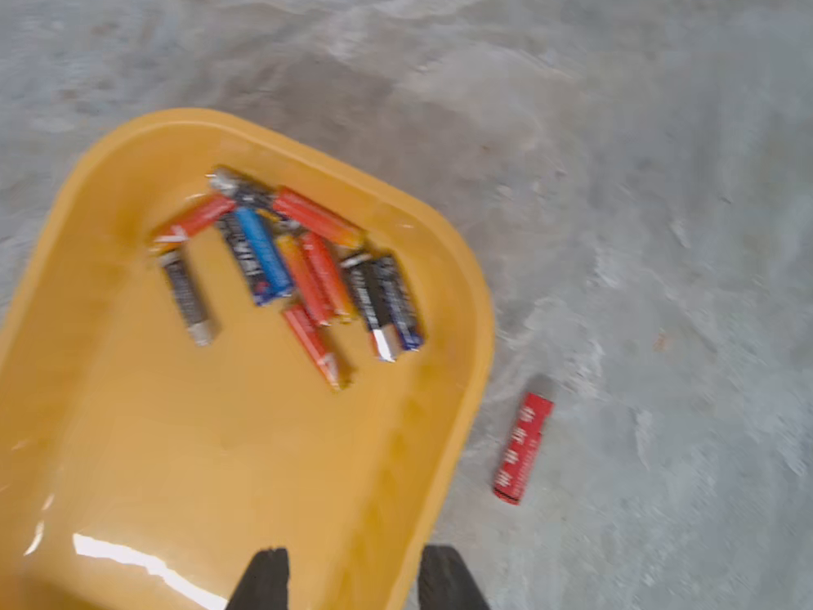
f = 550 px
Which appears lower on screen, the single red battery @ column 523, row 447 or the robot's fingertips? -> The robot's fingertips
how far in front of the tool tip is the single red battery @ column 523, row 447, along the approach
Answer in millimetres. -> 130 mm
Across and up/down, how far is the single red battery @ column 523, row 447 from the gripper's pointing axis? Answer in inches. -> Right by 3.1 in, down by 3.9 in
